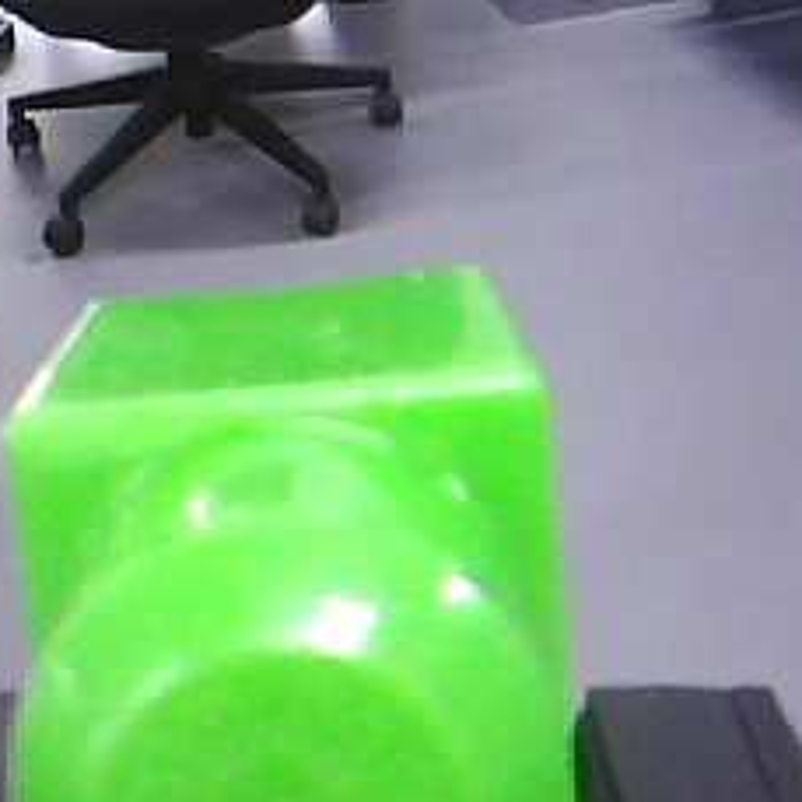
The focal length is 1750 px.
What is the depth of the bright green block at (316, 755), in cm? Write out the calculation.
Real size ≈ 2.9 cm
Opposite edges: (10, 773), (573, 740)
Size in pixels = sqrt((573 - 10)^2 + (773 - 740)^2) = 564 px
Depth = focal length * real size / size in pixels = 1750 * 2.9 / 564 = 9.0 cm
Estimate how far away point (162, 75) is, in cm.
271.9
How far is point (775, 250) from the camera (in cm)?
241.5
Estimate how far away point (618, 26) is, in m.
3.10
